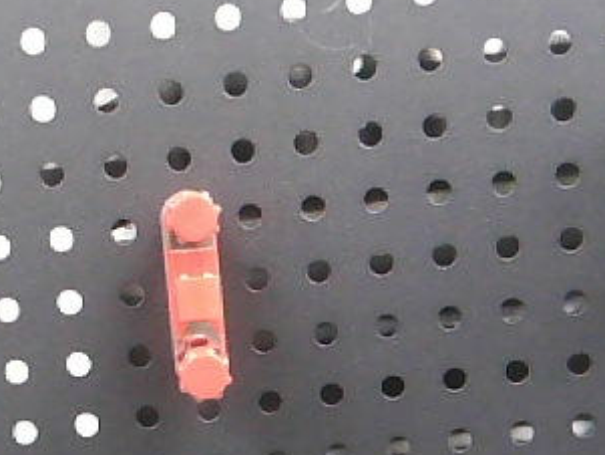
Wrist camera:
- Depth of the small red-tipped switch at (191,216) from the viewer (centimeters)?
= 22.3
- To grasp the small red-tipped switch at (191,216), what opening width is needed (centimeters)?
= 1.2
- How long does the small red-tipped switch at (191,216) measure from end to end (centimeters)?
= 4.7
